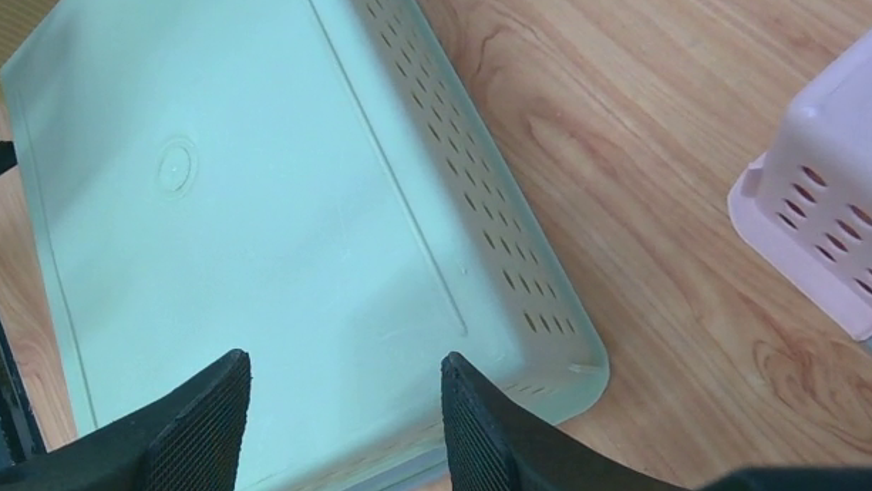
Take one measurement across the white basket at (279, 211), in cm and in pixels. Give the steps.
Actual span ~ 20.7 cm
Opposite edges: (51, 309), (478, 120)
Span in the image = sqrt((478 - 51)**2 + (309 - 120)**2) = 467 px
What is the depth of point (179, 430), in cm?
9.4
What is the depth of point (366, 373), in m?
0.19
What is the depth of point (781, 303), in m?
0.21
